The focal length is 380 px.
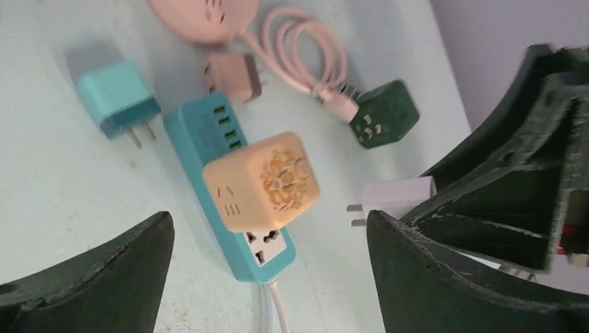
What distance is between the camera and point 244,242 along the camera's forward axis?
29.7 centimetres

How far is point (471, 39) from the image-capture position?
25.92 inches

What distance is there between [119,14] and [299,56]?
0.190 m

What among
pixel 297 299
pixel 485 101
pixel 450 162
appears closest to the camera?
pixel 450 162

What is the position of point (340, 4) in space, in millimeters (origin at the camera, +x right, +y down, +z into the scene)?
(58, -206, 484)

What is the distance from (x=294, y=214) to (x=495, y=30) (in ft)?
1.834

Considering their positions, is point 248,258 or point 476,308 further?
point 248,258

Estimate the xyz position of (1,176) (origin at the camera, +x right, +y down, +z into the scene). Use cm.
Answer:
(-18.7, 0.6, 22.7)

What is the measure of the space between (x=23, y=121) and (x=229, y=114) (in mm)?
146

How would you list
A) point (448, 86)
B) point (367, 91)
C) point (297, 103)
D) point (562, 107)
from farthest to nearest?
point (448, 86) > point (367, 91) > point (297, 103) > point (562, 107)

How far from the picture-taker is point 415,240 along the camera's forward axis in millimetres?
110

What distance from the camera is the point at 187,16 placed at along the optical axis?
306 mm

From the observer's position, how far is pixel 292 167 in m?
0.262

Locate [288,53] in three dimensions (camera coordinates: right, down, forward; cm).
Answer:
(-0.7, -12.1, 40.4)

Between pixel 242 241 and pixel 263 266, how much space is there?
28mm

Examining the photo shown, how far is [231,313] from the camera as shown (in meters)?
0.311

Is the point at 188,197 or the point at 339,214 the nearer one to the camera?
the point at 188,197

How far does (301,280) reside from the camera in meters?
0.365

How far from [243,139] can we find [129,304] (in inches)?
8.76

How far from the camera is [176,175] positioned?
11.92 inches

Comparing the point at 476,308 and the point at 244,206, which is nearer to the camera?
the point at 476,308

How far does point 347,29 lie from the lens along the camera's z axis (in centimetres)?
48.3

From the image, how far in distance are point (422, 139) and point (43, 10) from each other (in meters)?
0.470
